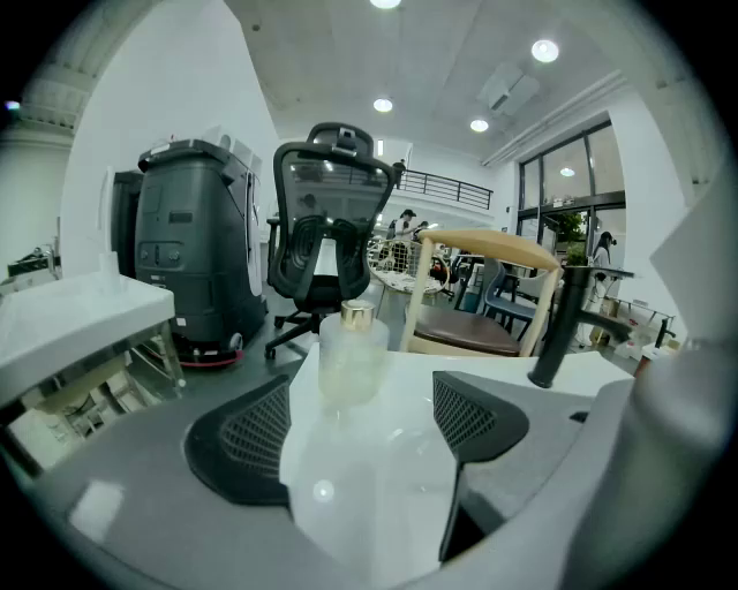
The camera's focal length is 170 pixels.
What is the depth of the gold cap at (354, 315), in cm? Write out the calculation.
Real size ≈ 2.6 cm
Opposite edges: (341, 315), (371, 315)
Apparent size = 371 − 341 = 30 px
Depth = focal length × real size ÷ apparent size = 170 × 2.6 ÷ 30 = 14.7 cm
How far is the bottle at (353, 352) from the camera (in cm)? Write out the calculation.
Real size ≈ 6.2 cm
Opposite edges: (320, 351), (386, 353)
Apparent size = √((386 − 320)² + (353 − 351)²) = 66 px
Depth = focal length × real size ÷ apparent size = 170 × 6.2 ÷ 66 = 16.0 cm
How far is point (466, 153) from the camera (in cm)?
474.7
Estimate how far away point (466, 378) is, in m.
0.07
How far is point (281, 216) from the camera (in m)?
0.65
